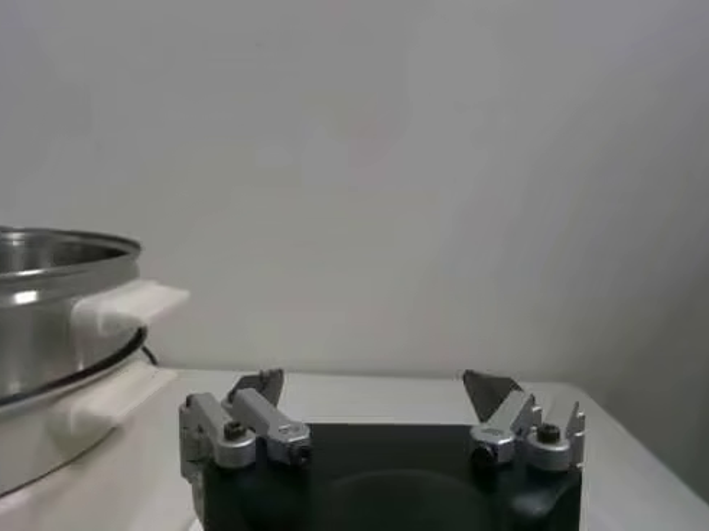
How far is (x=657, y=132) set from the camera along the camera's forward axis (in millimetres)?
596

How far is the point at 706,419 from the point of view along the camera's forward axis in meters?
0.67

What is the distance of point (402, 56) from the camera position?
59.2cm

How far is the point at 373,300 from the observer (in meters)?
0.65

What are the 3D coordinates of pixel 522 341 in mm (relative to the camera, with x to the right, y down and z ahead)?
(232, 105, 656)

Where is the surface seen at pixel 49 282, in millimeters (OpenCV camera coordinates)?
(-163, 9, 251)

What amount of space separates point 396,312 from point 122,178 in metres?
0.41

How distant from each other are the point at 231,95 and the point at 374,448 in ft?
1.83

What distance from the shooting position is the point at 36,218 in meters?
0.65

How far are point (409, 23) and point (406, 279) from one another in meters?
0.32

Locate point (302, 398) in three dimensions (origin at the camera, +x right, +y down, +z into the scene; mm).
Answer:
(-66, 169, 599)

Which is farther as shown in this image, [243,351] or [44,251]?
[243,351]

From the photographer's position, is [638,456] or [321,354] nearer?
[638,456]

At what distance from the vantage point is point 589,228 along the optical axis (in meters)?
0.62

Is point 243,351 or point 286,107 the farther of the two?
point 243,351

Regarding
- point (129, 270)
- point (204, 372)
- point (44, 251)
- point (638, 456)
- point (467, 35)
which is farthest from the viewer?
point (204, 372)

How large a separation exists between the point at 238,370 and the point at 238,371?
0.091 feet

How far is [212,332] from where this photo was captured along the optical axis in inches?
26.67

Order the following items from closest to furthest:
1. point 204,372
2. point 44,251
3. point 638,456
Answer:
point 44,251, point 638,456, point 204,372

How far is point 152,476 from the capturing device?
42.6 centimetres

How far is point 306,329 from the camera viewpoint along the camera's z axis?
66.7 centimetres

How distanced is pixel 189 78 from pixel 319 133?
7.18 inches

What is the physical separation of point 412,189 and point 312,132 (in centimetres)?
14.9
